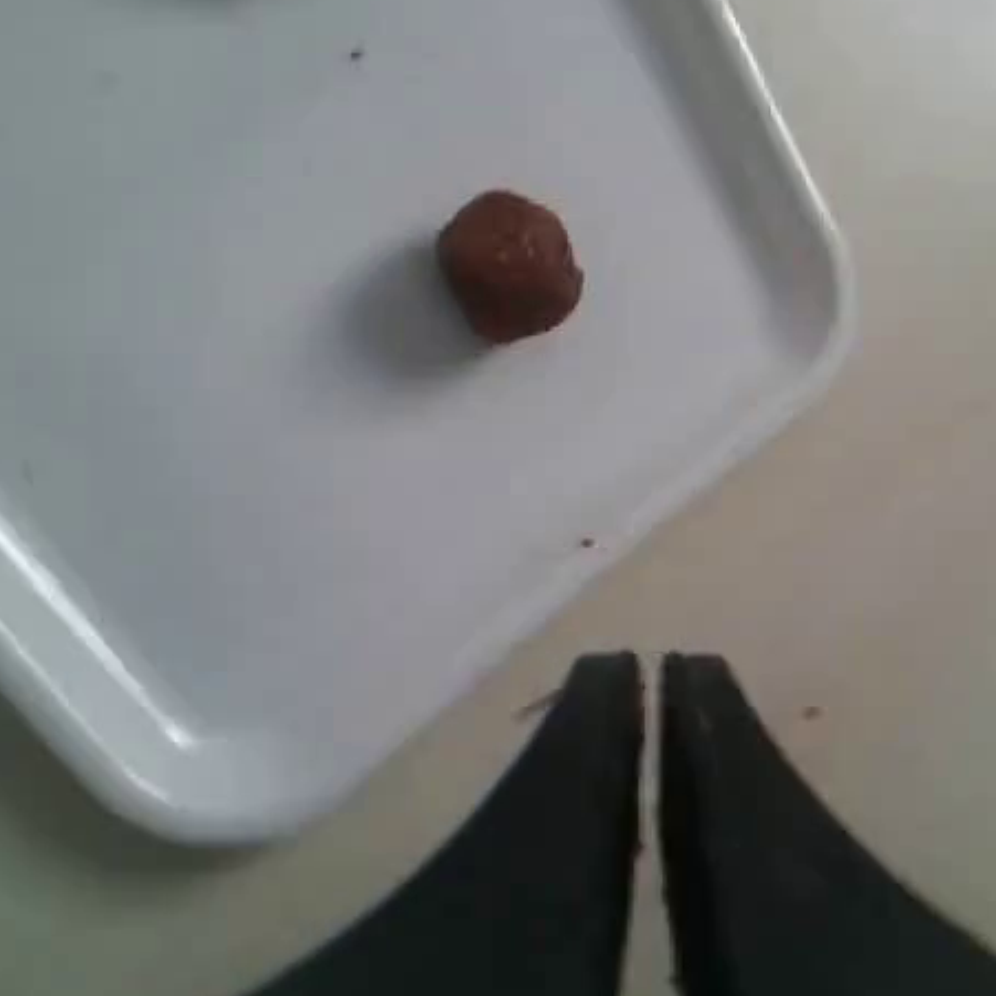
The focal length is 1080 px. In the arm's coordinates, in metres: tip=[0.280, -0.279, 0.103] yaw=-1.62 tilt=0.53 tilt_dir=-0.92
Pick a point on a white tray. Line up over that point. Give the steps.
White tray: at (261, 511)
Spot straight below the gripper: (426, 584)
Error right in the image ≈ -0.033 m
Error up in the image ≈ 0.016 m
Image right, in the arm's axes = (cos(yaw), sin(yaw)) = (cos(-1.62), sin(-1.62)) = (-0.049, -0.999)
Image up, in the arm's axes = (-sin(yaw), cos(yaw)) = (0.999, -0.049)
Move = error right × image right + error up × image up = -0.033 × (-0.049, -0.999) + 0.016 × (0.999, -0.049) = (0.018, 0.032) m
New position = tip + move = (0.280, -0.279) + (0.018, 0.032) = (0.298, -0.247) m
Length of the move = √(0.018² + 0.032²) = 0.037 m
Lined up before moving (within 0.02 m)? 0.037 ≥ 0.02, so no
